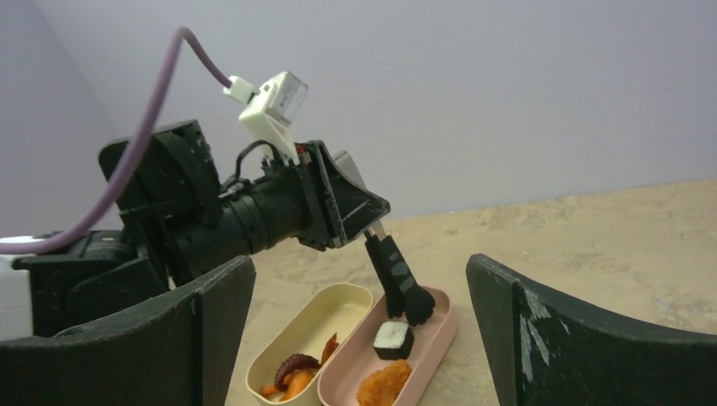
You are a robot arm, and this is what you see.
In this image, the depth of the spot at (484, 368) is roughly 15.5 inches.
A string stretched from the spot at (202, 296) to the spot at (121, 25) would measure 33.5 inches.
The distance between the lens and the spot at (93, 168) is 31.6 inches.
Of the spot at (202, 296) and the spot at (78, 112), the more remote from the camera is the spot at (78, 112).
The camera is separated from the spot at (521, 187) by 25.0 inches.
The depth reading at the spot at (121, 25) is 28.3 inches.
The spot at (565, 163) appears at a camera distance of 23.4 inches.
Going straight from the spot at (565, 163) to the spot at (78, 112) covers 38.6 inches.
